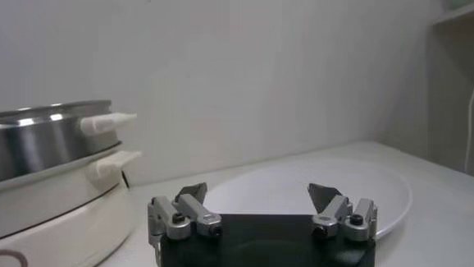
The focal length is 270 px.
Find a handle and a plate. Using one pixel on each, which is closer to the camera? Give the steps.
Handle: at (97, 124), depth ≈ 35.6 cm
Plate: at (267, 191), depth ≈ 51.2 cm
Depths: 35.6 < 51.2
Closer: handle
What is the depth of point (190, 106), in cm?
70.8
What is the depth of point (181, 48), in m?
0.69
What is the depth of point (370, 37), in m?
0.73
